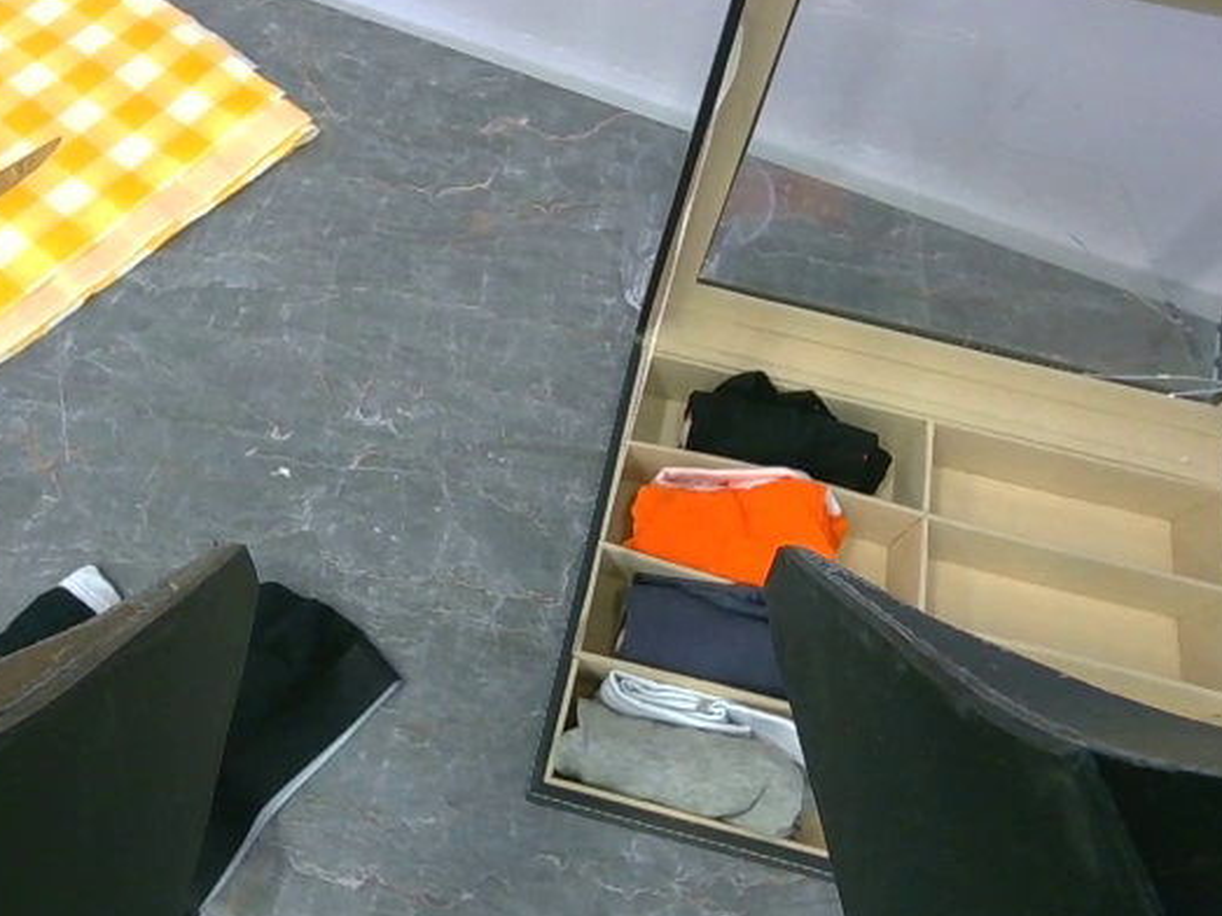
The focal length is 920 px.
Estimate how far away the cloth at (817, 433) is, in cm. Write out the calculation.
Physical size ≈ 10.6 cm
Endpoints: (691, 402), (886, 451)
Size in pixels = sqrt((886 - 691)^2 + (451 - 402)^2) = 201 px
Distance from the camera = focal length * physical size / size in pixels = 920 * 10.6 / 201 = 48.5 cm
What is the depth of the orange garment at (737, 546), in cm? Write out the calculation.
Physical size ≈ 4.7 cm
Endpoints: (735, 489), (739, 580)
Size in pixels = sqrt((739 - 735)^2 + (580 - 489)^2) = 91 px
Distance from the camera = focal length * physical size / size in pixels = 920 * 4.7 / 91 = 47.5 cm
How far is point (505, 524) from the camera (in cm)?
51.0
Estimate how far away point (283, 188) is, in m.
0.608
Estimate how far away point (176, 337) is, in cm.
55.3
